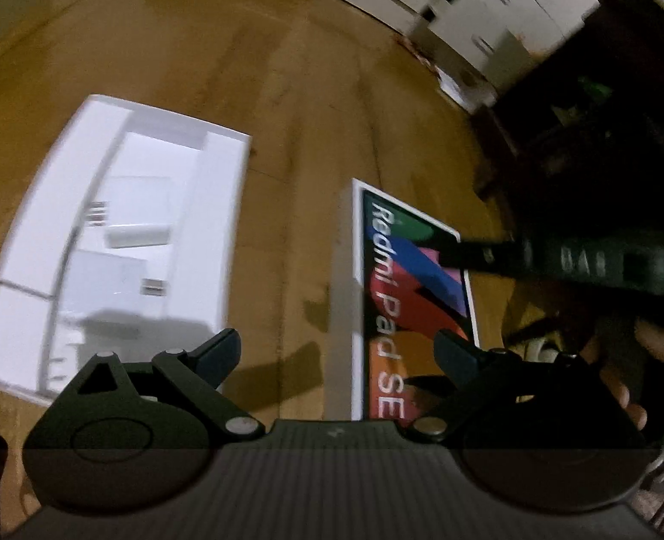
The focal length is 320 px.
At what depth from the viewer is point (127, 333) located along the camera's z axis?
0.175 meters

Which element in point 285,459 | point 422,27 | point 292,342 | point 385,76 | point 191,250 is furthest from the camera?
point 422,27

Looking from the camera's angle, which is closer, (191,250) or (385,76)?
(191,250)

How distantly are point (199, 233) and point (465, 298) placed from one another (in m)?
0.284

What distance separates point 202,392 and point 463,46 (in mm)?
1188

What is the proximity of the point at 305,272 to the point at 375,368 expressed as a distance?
0.109m

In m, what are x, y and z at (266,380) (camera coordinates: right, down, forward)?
(-0.049, 0.084, 0.230)

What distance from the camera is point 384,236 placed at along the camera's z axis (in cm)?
31.0

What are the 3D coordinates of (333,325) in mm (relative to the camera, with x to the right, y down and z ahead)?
(1, 48, 277)

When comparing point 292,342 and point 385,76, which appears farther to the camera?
point 385,76

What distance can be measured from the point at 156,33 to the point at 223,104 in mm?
194

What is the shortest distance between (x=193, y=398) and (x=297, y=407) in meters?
0.177

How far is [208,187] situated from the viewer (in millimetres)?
239

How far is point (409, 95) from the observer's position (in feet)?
2.201

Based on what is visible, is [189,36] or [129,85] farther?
[189,36]

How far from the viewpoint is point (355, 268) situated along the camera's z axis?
0.272 meters

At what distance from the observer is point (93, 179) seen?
18.3 cm

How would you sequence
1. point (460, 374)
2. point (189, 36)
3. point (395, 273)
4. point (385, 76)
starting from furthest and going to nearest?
1. point (385, 76)
2. point (189, 36)
3. point (395, 273)
4. point (460, 374)

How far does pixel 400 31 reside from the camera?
3.179ft

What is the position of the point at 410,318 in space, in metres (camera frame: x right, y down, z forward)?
(0.071, 0.044, 0.282)

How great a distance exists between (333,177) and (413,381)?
0.811 feet

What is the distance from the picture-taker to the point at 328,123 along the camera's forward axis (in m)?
0.422

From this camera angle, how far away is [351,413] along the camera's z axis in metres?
0.211
